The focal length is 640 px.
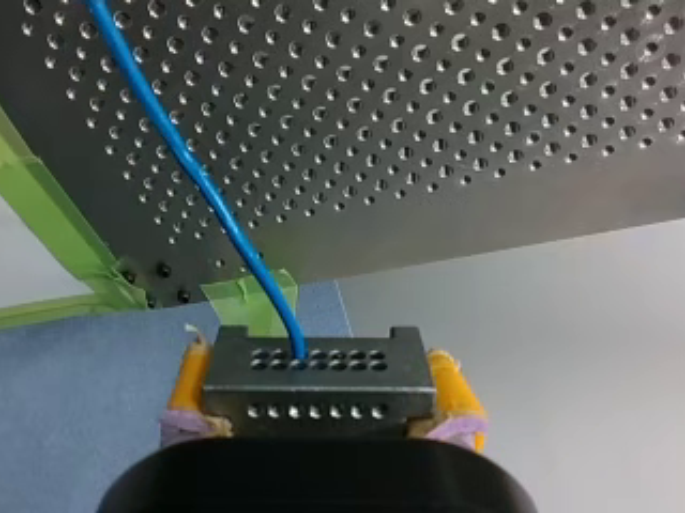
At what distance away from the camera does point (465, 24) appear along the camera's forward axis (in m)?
0.327

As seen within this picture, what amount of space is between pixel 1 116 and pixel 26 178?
47 mm

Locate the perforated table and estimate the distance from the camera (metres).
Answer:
(497, 129), 0.372 metres

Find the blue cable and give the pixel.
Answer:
(176,150)

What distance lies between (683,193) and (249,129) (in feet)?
0.870

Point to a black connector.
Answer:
[315,364]

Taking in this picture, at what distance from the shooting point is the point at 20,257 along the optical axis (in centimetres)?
46.4

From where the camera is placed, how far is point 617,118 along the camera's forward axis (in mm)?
366

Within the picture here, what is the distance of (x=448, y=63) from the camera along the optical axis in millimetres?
342

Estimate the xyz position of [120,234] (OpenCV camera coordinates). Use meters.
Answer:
(-0.153, -0.016, 0.440)

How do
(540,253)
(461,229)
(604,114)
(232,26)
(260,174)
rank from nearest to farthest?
1. (232,26)
2. (604,114)
3. (260,174)
4. (461,229)
5. (540,253)

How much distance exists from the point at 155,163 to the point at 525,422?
59.4 centimetres

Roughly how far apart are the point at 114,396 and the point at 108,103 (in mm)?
384

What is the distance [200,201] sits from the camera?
41.6cm

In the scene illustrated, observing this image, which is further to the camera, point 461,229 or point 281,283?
point 281,283

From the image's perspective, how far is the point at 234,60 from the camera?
34.3cm

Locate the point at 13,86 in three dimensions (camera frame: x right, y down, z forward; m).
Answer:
(-0.183, -0.095, 0.356)

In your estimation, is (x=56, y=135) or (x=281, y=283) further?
(x=281, y=283)

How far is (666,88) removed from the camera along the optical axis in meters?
0.352

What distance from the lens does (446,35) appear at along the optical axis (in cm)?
33.1
